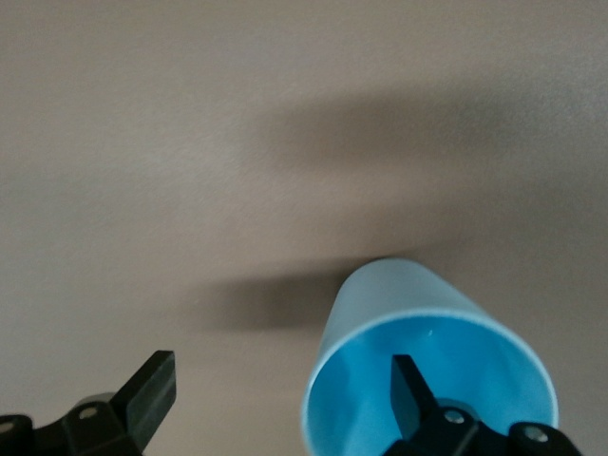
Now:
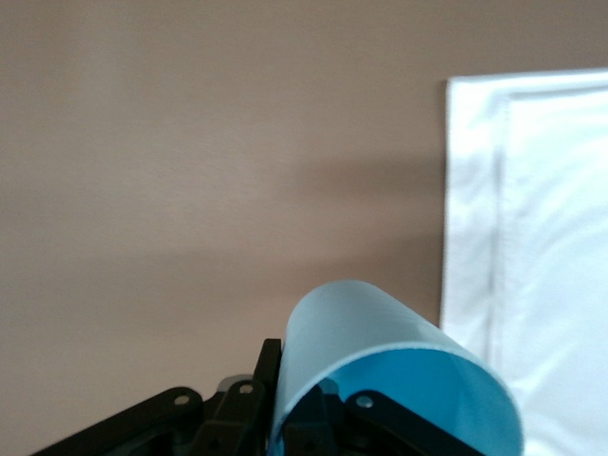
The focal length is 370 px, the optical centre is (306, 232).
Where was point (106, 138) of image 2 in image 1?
[59, 68]
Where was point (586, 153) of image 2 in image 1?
out of view
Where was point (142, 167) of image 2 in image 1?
[125, 114]
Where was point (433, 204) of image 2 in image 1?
out of view
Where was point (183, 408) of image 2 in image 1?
on the gripper
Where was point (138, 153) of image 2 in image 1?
[115, 89]
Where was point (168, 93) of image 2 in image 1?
out of view
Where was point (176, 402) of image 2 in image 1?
on the gripper
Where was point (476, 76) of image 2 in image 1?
out of view
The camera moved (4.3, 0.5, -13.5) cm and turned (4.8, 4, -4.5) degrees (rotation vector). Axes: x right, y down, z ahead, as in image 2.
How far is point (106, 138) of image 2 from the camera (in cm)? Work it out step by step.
Match in image 1: (59, 68)
Lens distortion: small
Corrected for the turn = (59, 68) rotated by (-4.8, -4, 4.5) degrees = (43, 77)
Parallax in x = 43 - 106 = -63 px
Pixels from centre = 43 - 306 = -263 px
Depth = (focal length * move right - pixels from centre * move ahead) / parallax = (370 * 4.3 - (-263) * (-13.5)) / (-63) = (1591 - 3550.5) / (-63) = -1959.5 / (-63) = 31.1 cm
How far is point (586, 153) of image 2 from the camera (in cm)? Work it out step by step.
Match in image 1: out of view, so can't triangulate
Depth ~ 29.8 cm
